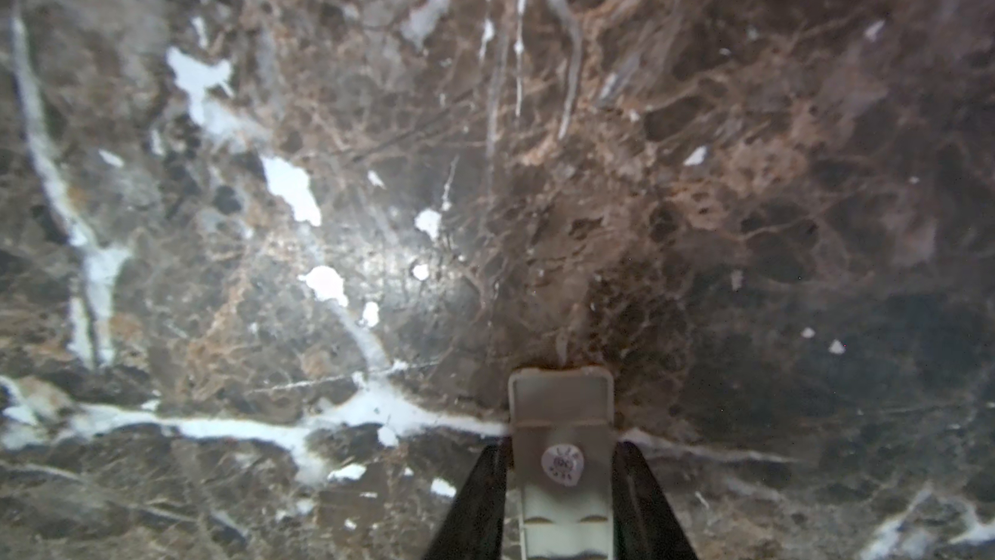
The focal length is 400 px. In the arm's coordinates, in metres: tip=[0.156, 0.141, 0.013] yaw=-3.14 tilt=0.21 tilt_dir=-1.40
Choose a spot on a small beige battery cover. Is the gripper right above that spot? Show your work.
Small beige battery cover: at (561, 409)
Spot straight below the gripper: (551, 464)
Offset right in the image ≈ 0.002 m
Offset up in the image ≈ 0.012 m
Image right, in the arm's axes = (cos(yaw), sin(yaw)) = (cos(-3.14), sin(-3.14)) = (-1.000, -0.002)
Image up, in the arm's axes = (-sin(yaw), cos(yaw)) = (0.002, -1.000)
Move = offset right × image right + offset up × image up = 0.002 × (-1.000, -0.002) + 0.012 × (0.002, -1.000) = (-0.002, -0.012) m
Target = tip + move = (0.156, 0.141) + (-0.002, -0.012) = (0.154, 0.129) m
Length of the move = √((-0.002)² + (-0.012)²) = 0.012 m
Lined up (within 0.02 m)? 0.012 < 0.02, so yes
